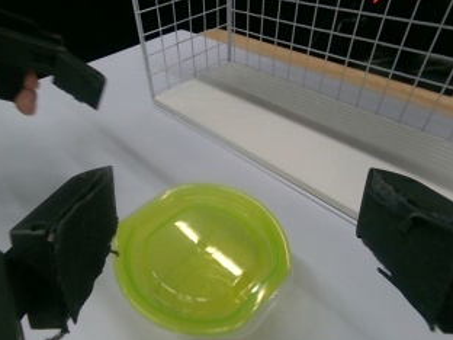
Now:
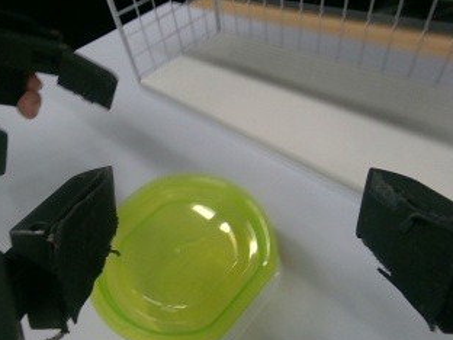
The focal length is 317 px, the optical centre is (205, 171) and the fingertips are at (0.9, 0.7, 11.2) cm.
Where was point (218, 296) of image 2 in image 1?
[235, 293]
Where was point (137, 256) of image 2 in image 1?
[160, 251]
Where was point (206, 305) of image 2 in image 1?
[224, 301]
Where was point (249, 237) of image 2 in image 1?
[263, 244]
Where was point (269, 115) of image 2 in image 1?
[274, 141]
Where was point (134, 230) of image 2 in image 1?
[158, 228]
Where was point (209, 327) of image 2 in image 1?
[227, 319]
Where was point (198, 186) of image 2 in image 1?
[218, 195]
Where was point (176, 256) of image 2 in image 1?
[196, 254]
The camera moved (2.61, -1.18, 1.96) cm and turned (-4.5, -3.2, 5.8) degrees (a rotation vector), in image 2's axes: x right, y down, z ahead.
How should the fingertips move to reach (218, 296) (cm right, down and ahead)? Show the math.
In image 1: (235, 293)
Lens distortion: small
Corrected for the turn = (235, 293) rotated by (4.5, 3.2, -5.8) degrees = (263, 262)
Shift in x = 263 − 218 = 45 px
Pixels from centre = 263 − 205 = 58 px
Depth = (focal length × move right − pixels from centre × move ahead) / shift = (317 × 2.61 − 58 × 1.96) / 45 = (827.37 − 113.68) / 45 = 713.69 / 45 = 15.9 cm
Right of the camera = (x − centre x) × depth / focal length = (218 − 205) × 15.9 / 317 = 0.7 cm
Down from the camera = (y − centre y) × depth / focal length = (296 − 171) × 15.9 / 317 = 6.3 cm
From the fingertips = (right, down, depth) − fingertips = (0.7, 6.3, 15.9) − (0.9, 0.7, 11.2) = (-0.2, 5.6, 4.7) cm
Between the fingers? no
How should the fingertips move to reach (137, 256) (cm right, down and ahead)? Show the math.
In image 1: (160, 251)
Lens distortion: small
Corrected for the turn = (160, 251) rotated by (4.5, 3.2, -5.8) degrees = (185, 228)
Shift in x = 185 − 137 = 48 px
Pixels from centre = 185 − 205 = -20 px
Depth = (focal length × move right − pixels from centre × move ahead) / shift = (317 × 2.61 − (-20) × 1.96) / 48 = (827.37 − (-39.2)) / 48 = 866.57 / 48 = 18.1 cm
Right of the camera = (x − centre x) × depth / focal length = (137 − 205) × 18.1 / 317 = -3.9 cm
Down from the camera = (y − centre y) × depth / focal length = (256 − 171) × 18.1 / 317 = 4.9 cm
From the fingertips = (right, down, depth) − fingertips = (-3.9, 4.9, 18.1) − (0.9, 0.7, 11.2) = (-4.8, 4.2, 6.9) cm
Between the fingers? no
